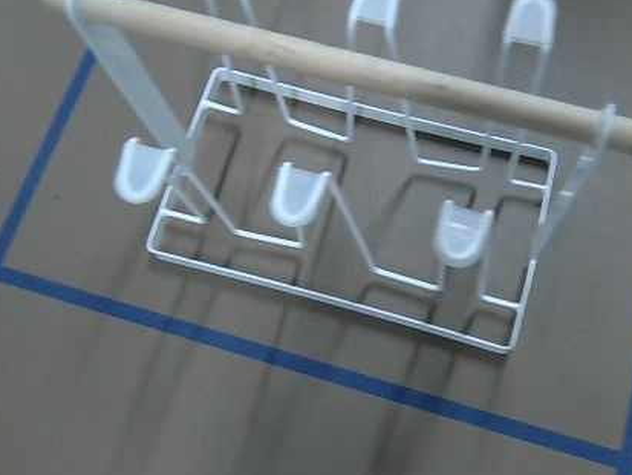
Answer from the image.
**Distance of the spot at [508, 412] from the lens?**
40.0 cm

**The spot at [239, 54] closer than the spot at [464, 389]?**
yes

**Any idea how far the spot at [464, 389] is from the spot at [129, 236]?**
22.9 cm

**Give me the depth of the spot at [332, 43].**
48.8 cm

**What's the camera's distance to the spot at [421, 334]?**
42.0 cm

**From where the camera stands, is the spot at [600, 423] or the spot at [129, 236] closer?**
the spot at [600, 423]

